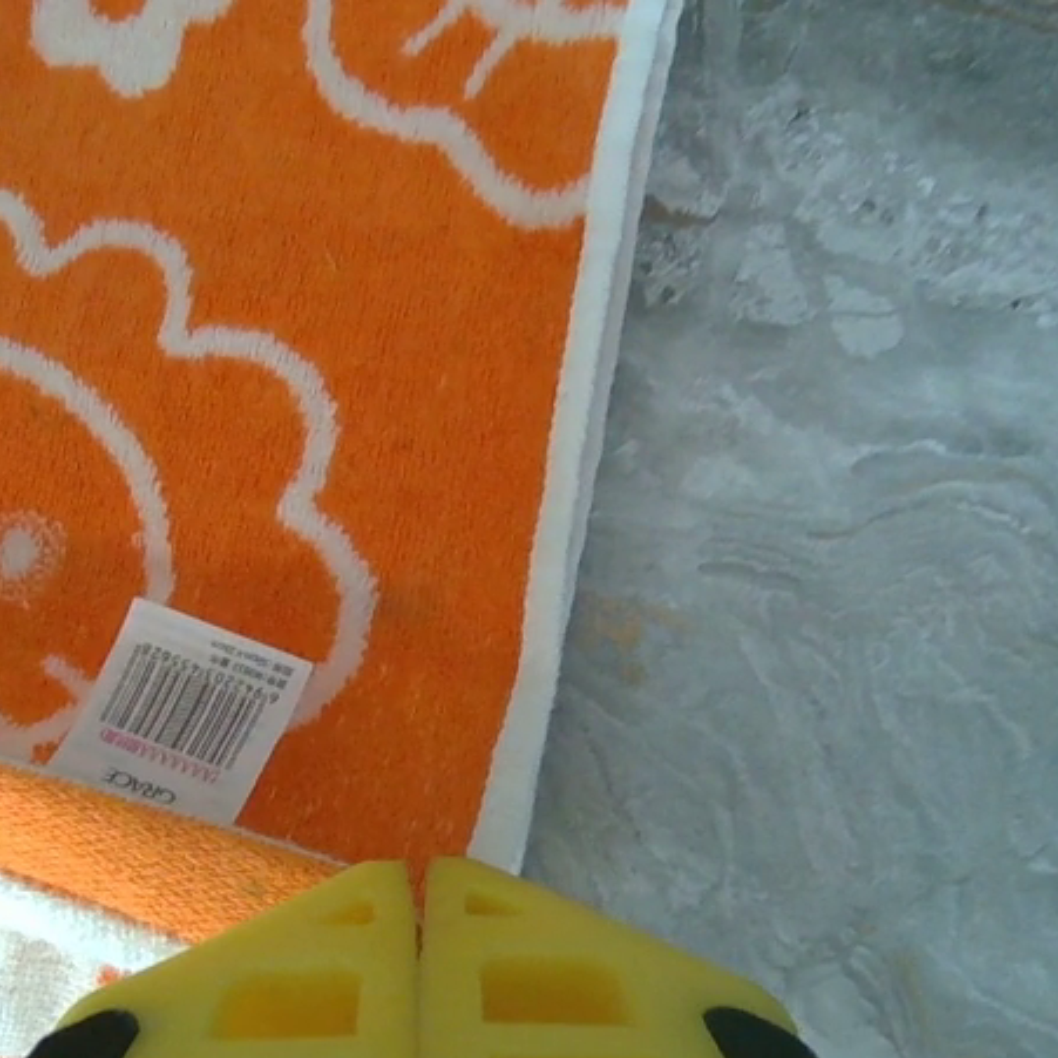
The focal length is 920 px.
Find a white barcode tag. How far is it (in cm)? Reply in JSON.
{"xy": [188, 704], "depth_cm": 16.7}
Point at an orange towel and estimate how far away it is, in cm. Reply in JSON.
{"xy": [69, 310], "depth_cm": 18.5}
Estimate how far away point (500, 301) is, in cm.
17.0
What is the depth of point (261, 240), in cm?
18.0
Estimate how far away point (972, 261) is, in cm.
16.0
